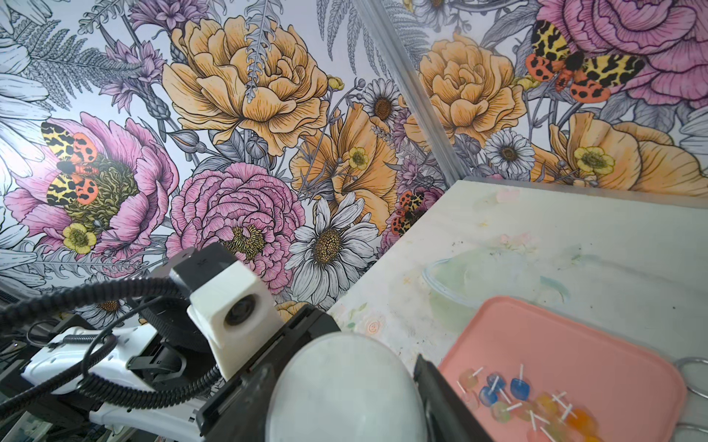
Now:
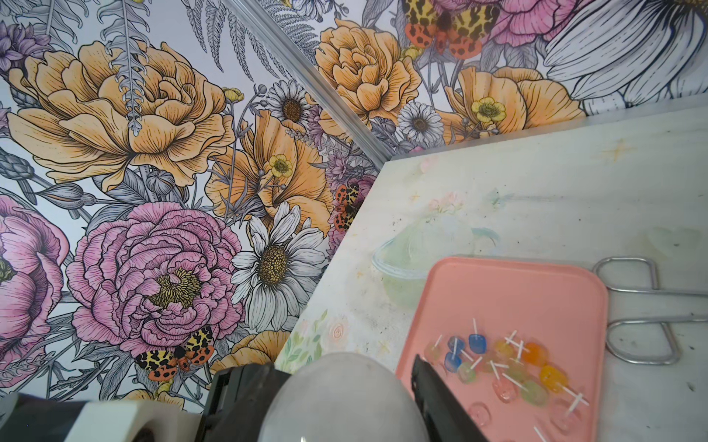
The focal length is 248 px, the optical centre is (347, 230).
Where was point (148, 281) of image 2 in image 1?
[226, 228]
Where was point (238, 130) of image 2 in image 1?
[330, 116]
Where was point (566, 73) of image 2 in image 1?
[705, 147]
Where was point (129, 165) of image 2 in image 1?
[237, 127]
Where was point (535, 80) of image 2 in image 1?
[663, 144]
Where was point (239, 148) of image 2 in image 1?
[327, 133]
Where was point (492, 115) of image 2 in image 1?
[596, 166]
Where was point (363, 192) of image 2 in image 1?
[427, 203]
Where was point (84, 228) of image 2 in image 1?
[192, 170]
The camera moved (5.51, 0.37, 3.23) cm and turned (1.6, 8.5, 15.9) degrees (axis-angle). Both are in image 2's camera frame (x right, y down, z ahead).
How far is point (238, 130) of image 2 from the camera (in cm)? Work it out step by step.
Same point in image 1: (330, 116)
Lens distortion: small, but non-square pixels can throw off triangulation
Depth ≈ 60.3 cm
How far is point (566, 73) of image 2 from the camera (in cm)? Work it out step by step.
Same point in image 1: (705, 147)
Lens distortion: small, but non-square pixels can throw off triangulation
Depth ≈ 37.7 cm
